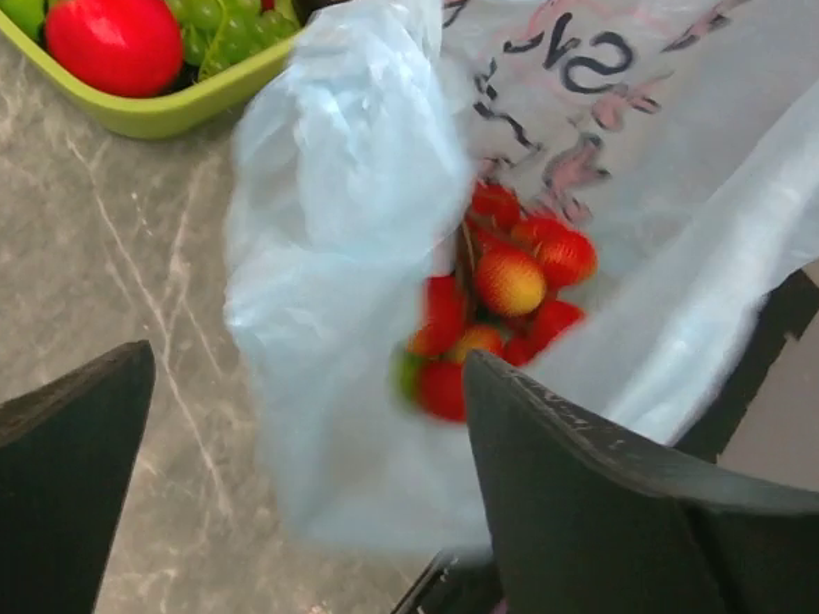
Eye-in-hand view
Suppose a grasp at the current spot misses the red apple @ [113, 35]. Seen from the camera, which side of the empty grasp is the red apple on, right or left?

Left.

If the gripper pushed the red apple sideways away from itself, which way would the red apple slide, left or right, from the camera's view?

Left.

